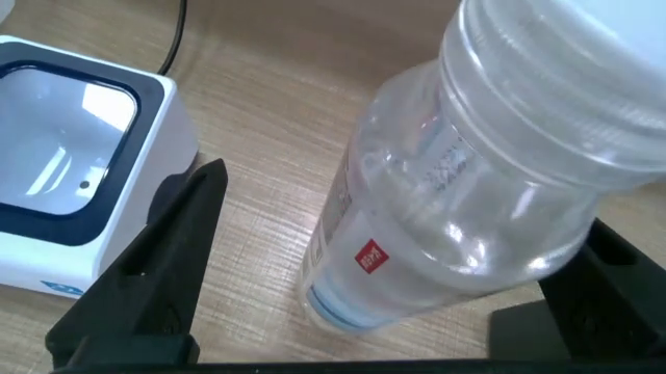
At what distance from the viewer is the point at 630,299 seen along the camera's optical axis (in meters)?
0.067

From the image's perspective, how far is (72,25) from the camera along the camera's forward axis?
0.820 feet

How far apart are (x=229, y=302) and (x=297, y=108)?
0.476 ft

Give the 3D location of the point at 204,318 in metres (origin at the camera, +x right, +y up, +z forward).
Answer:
(-0.068, -0.072, 0.180)

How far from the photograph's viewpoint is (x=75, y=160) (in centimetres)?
13.9

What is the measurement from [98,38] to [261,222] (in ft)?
0.620

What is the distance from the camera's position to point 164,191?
0.595 feet

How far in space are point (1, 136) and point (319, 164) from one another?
162 mm

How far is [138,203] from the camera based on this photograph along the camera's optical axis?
0.502 feet

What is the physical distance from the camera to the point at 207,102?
241 millimetres

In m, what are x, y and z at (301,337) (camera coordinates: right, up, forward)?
(-0.016, -0.084, 0.185)

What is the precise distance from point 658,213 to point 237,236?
1.125 feet

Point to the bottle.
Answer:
[447, 197]

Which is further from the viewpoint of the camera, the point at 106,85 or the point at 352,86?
the point at 352,86

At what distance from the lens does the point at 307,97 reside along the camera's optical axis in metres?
0.264

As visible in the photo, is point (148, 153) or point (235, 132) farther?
point (235, 132)

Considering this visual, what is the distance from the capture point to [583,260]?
78mm

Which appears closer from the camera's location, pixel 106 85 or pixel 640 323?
pixel 640 323
